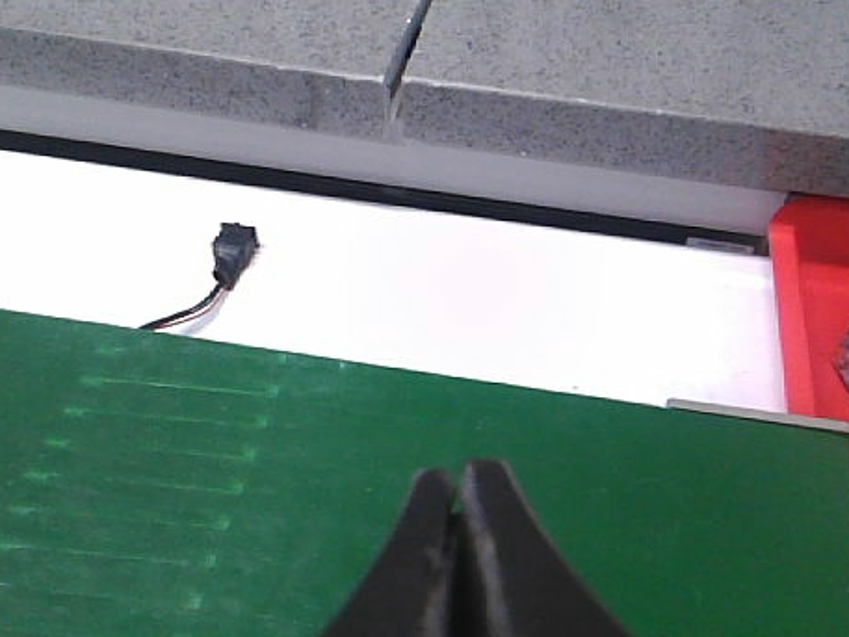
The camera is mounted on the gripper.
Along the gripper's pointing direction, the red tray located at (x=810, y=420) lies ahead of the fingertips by 22.8 centimeters.
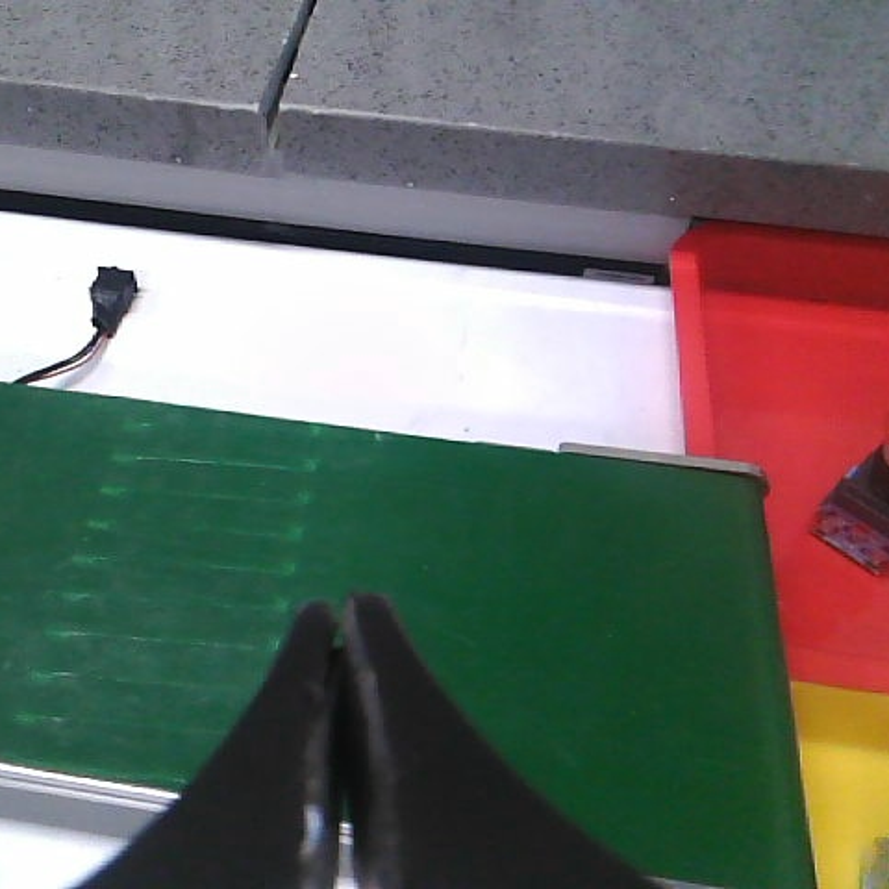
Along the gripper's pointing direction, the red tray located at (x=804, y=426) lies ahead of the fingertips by 32.6 centimeters.
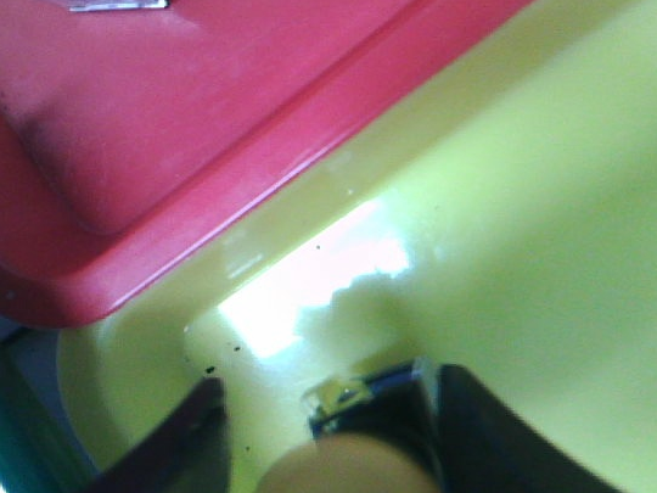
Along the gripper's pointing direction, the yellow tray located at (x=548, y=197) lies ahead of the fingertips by 6.3 centimeters.
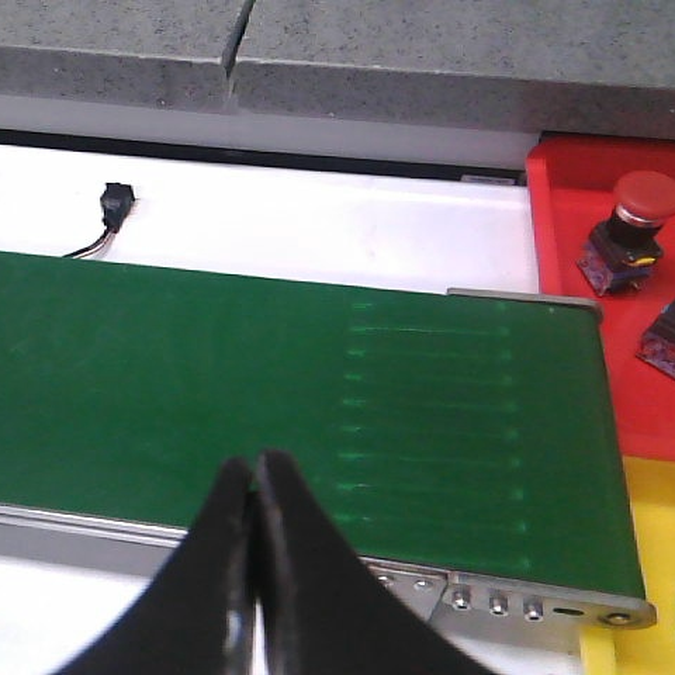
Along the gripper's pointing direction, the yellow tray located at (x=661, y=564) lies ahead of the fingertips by 18.5 centimeters.
